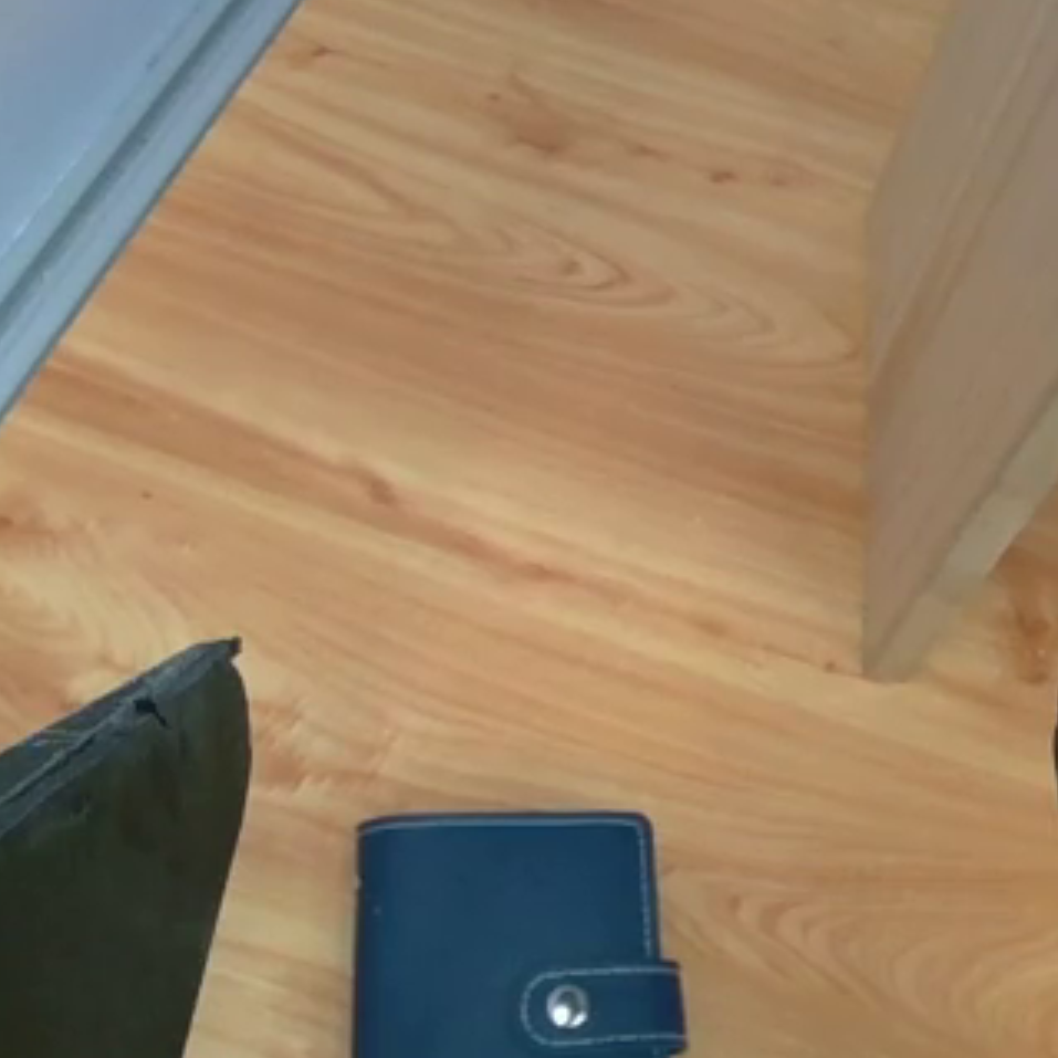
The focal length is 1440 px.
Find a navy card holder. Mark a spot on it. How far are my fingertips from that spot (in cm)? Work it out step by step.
Where the fingertips would meet: pixel (648, 673), depth ≈ 14.9 cm
Navy card holder: pixel (515, 980), depth ≈ 35.2 cm
Ahead = object depth - fingertip depth = 35.2 - 14.9 = 20.3 cm
Right of the fingertips ≈ -3.5 cm
Down from the fingertips ≈ 9.9 cm
Straight-line distance = sqrt(ahead^2 + right^2 + down^2) = sqrt(20.3^2 + (-3.5)^2 + 9.9^2) = 22.9 cm
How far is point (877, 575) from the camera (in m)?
0.436
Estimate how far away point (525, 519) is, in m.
0.447
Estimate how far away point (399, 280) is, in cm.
48.9
